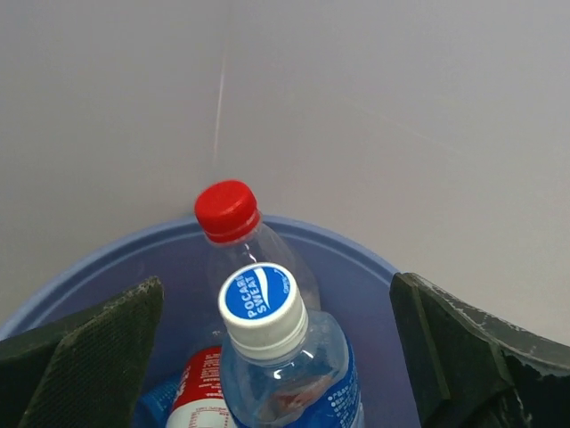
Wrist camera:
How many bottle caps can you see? Two bottle caps.
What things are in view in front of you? I can see two capped plastic bottles, a red and white item and a blue item in a round bin, with a plain wall behind and my dark gripper fingers at the sides.
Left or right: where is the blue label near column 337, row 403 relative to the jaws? Right.
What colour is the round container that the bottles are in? The round container is dark blue.
